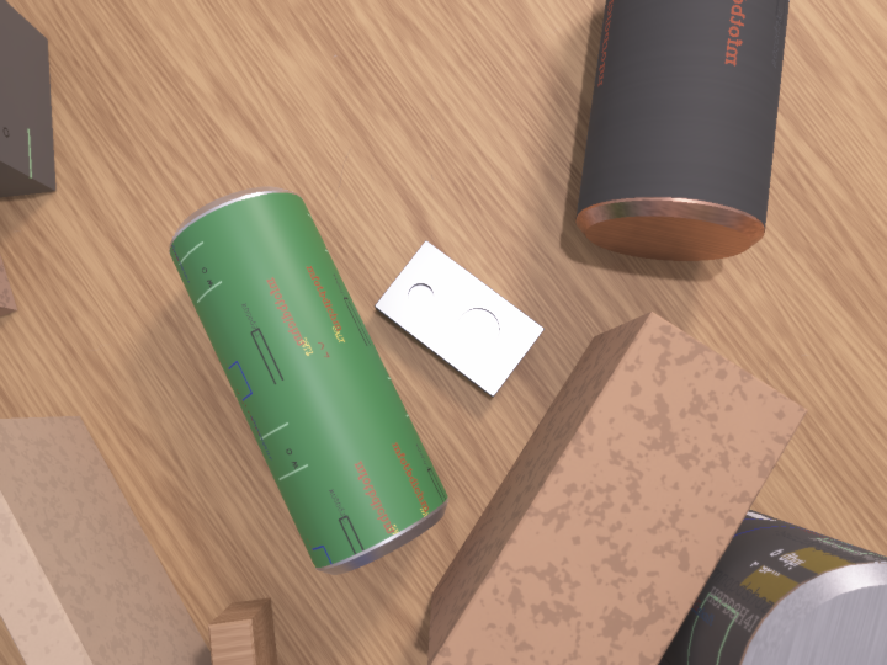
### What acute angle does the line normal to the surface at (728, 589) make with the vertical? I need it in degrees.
90

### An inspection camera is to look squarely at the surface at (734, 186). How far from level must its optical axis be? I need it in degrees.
70

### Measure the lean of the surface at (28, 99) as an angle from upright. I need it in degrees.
0

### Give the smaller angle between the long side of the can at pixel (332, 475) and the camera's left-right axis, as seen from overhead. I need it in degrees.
64

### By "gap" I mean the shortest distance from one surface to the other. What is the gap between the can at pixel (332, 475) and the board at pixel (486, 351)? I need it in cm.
1.0

